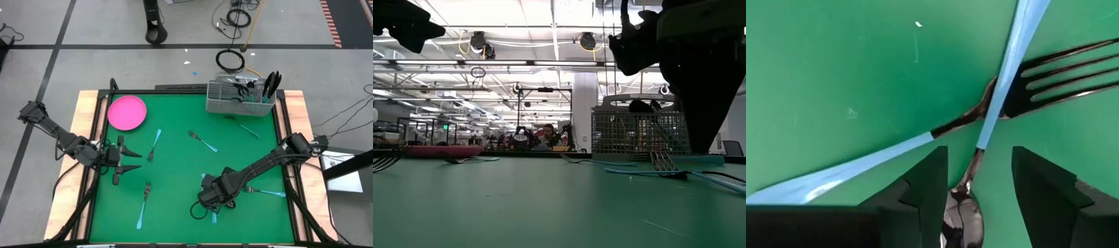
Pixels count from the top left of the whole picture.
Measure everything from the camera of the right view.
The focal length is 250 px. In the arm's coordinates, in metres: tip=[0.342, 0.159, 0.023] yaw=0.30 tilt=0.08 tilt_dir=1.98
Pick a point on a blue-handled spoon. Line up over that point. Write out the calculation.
Blue-handled spoon: at (1018, 48)
Where the gripper would land: (977, 132)
Error right in the picture ≈ 0.019 m
Error up in the picture ≈ 0.043 m
Picture right, in the arm's axes = (cos(yaw), sin(yaw)) = (cos(0.30), sin(0.30)) = (0.955, 0.296)
Picture up, in the arm's axes = (-sin(yaw), cos(yaw)) = (-0.296, 0.955)
Move = error right × picture right + error up × picture up = 0.019 × (0.955, 0.296) + 0.043 × (-0.296, 0.955) = (0.005, 0.047) m
Target = tip + move = (0.342, 0.159) + (0.005, 0.047) = (0.347, 0.206) m
Distance to move = √(0.005² + 0.047²) = 0.047 m
Lined up already (within 0.02 m)? 0.047 ≥ 0.02, so no
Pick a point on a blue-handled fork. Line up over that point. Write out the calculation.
Blue-handled fork: at (1019, 99)
Where the gripper would land: (977, 132)
Error right in the picture ≈ 0.021 m
Error up in the picture ≈ 0.018 m
Picture right, in the arm's axes = (cos(yaw), sin(yaw)) = (cos(0.30), sin(0.30)) = (0.955, 0.296)
Picture up, in the arm's axes = (-sin(yaw), cos(yaw)) = (-0.296, 0.955)
Move = error right × picture right + error up × picture up = 0.021 × (0.955, 0.296) + 0.018 × (-0.296, 0.955) = (0.015, 0.023) m
Target = tip + move = (0.342, 0.159) + (0.015, 0.023) = (0.357, 0.182) m
Distance to move = √(0.015² + 0.023²) = 0.027 m
Lined up already (within 0.02 m)? 0.027 ≥ 0.02, so no
